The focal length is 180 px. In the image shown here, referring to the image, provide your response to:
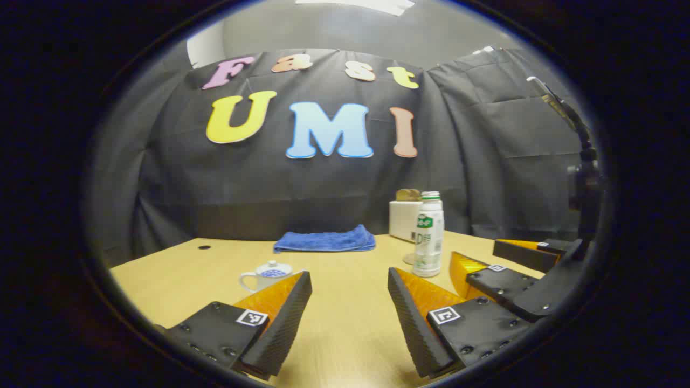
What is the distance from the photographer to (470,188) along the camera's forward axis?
27.50 inches

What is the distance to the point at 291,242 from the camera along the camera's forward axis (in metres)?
0.597

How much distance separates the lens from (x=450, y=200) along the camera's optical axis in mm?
703

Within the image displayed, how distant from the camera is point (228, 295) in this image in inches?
9.07

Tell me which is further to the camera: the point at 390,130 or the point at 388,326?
the point at 390,130

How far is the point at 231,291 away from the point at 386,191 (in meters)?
0.661

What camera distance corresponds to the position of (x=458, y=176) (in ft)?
2.313

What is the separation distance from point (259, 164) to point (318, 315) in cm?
70.1

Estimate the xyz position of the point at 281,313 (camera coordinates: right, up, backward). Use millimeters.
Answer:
(-34, -69, -68)

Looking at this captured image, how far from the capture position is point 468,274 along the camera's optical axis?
78 millimetres

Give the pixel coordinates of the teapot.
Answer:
(265, 276)

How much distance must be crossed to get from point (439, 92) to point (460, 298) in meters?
1.138

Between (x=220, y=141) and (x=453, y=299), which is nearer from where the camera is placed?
(x=453, y=299)

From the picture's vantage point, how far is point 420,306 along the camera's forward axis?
0.232 ft

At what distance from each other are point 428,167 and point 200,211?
3.841 ft

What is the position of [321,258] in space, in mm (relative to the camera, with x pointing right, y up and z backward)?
(-73, -207, -497)

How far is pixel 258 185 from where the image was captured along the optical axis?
0.690 meters

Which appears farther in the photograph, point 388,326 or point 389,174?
point 389,174
